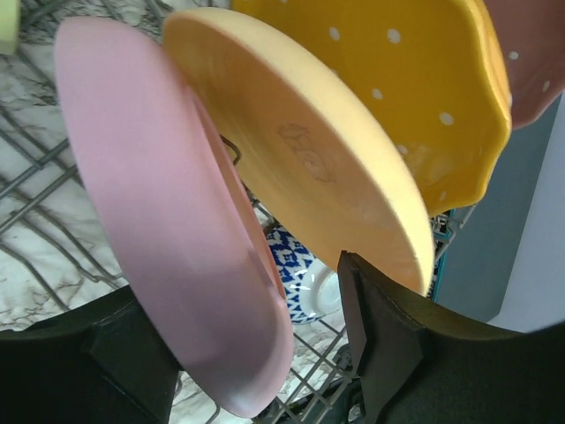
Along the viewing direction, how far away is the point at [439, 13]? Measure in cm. roughly 13.1 cm
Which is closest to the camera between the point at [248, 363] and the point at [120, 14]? the point at [248, 363]
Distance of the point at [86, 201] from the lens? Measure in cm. roughly 23.4 cm
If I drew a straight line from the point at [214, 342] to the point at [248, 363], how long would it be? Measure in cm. roughly 1.4 cm
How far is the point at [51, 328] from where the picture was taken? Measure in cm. roughly 6.9 cm
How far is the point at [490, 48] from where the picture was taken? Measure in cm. roughly 12.9 cm
